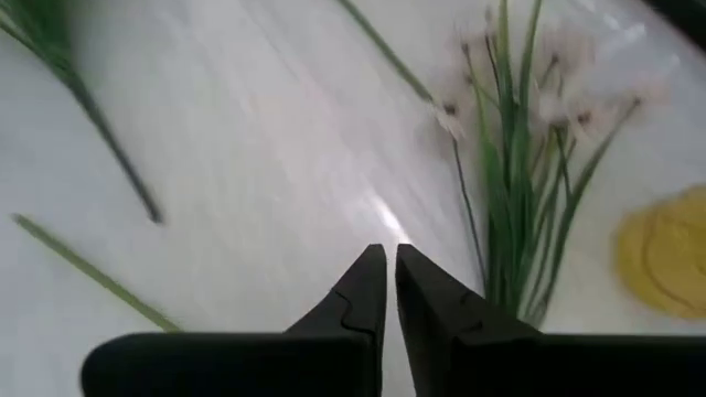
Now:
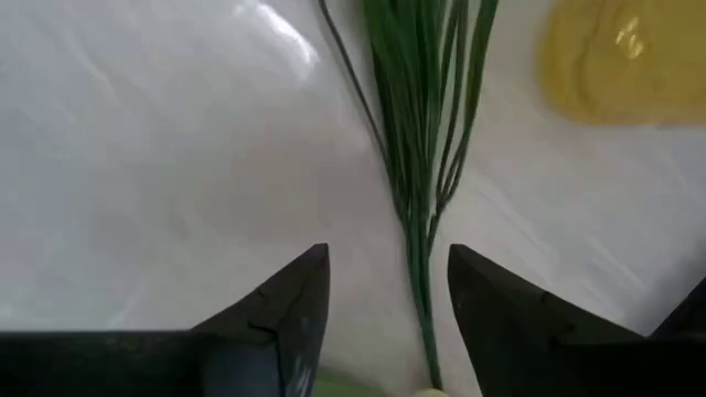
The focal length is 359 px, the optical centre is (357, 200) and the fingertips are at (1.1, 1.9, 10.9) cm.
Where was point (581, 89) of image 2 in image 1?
[655, 282]
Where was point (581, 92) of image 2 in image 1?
[655, 282]
